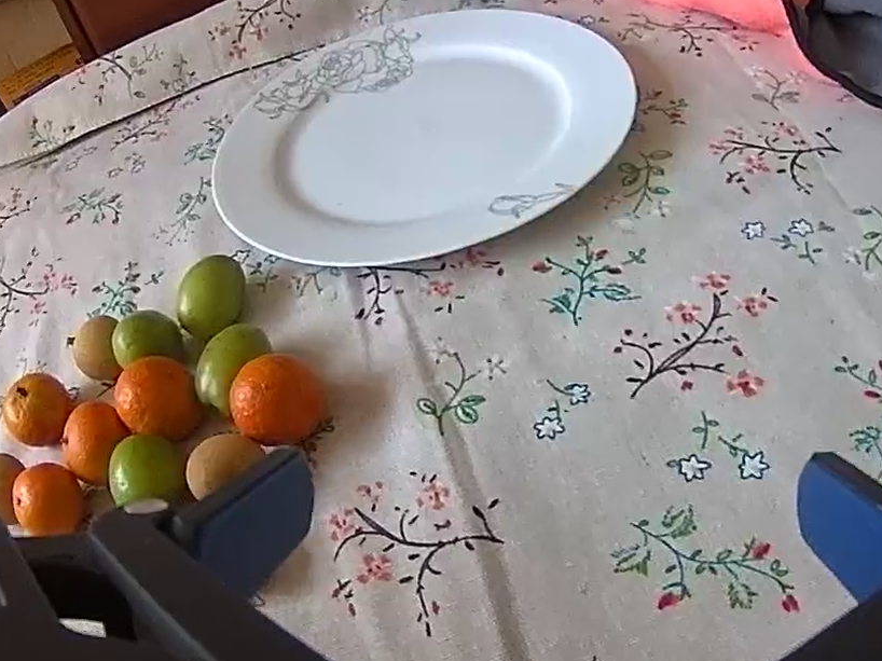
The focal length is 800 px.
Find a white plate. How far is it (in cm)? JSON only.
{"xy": [417, 137], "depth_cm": 37.4}
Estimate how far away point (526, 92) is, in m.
0.388
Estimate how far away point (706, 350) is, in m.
0.269
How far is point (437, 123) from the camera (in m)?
0.379
